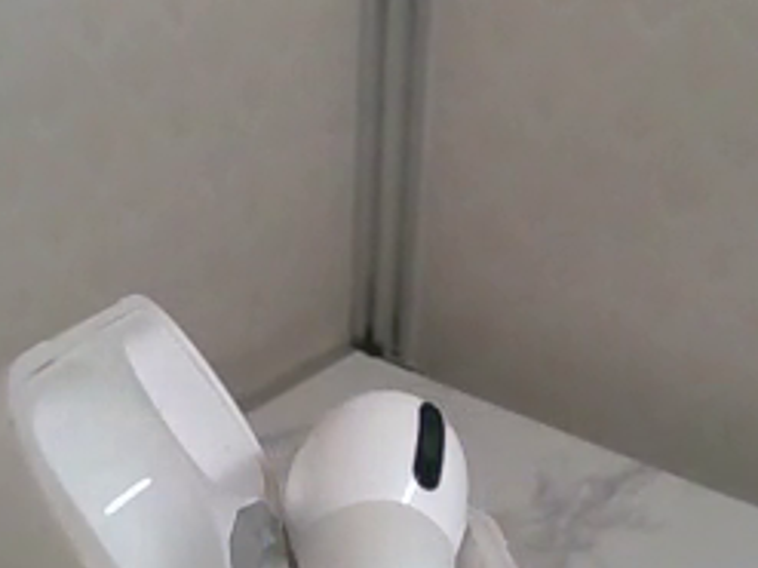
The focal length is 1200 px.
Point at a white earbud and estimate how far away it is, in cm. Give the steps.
Position in the image: (375, 483)
Edges: (283, 492), (467, 492)
Size in the image = 467 - 283 = 184 px
Real size ≈ 1.5 cm
Depth = focal length · real size / size in the image = 1200 · 1.5 / 184 = 9.8 cm
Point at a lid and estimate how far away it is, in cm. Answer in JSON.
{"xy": [62, 514], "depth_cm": 5.5}
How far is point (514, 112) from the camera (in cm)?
79.7
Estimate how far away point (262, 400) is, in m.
0.812
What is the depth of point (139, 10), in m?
0.638
